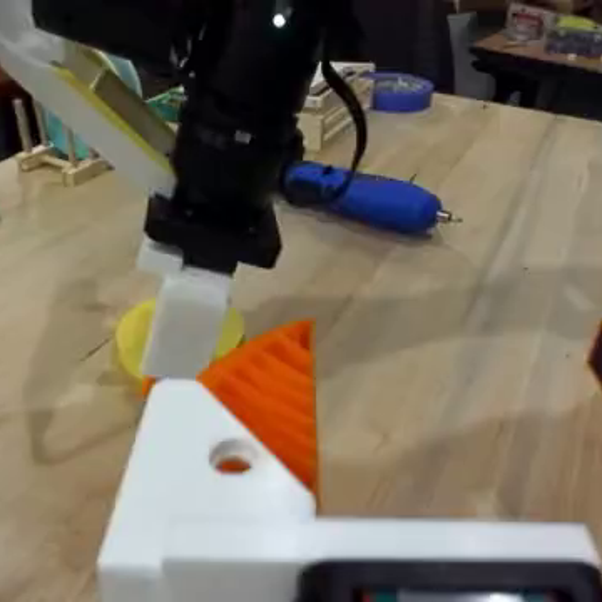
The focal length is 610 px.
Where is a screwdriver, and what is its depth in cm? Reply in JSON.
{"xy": [388, 203], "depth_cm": 56.6}
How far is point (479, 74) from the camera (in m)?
1.760
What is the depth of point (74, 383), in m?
0.404
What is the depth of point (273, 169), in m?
0.301
